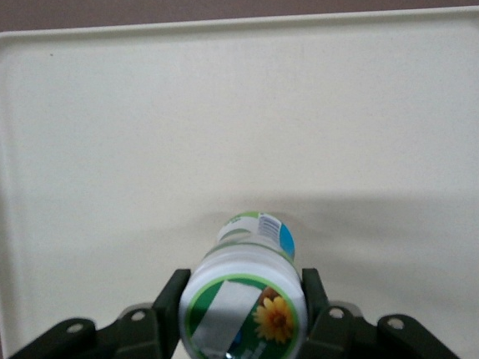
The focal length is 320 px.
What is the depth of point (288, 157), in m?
0.235
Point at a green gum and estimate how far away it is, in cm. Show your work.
Position in the image: (244, 305)
Endpoints: (183, 290), (302, 290)
Apparent span = 302 - 183 = 119 px
Actual span ~ 4.8 cm
Distance = focal length * actual span / apparent span = 320 * 4.8 / 119 = 12.9 cm
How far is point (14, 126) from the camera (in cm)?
23.7
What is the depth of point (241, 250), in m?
0.137
